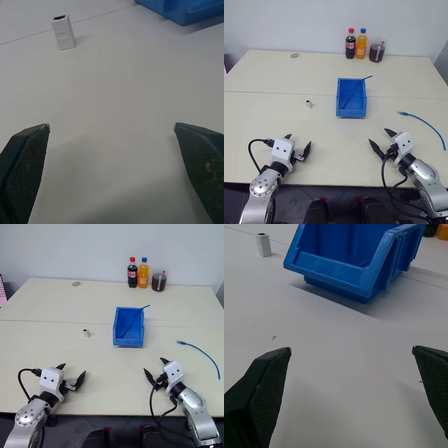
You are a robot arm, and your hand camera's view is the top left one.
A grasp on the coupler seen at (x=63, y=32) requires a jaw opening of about 0.022 metres.
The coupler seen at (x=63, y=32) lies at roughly 0.213 metres from the camera.
